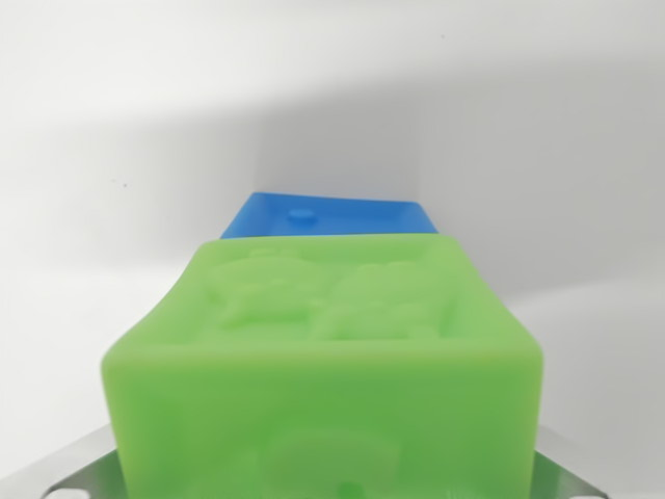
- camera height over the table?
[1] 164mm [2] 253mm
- 1
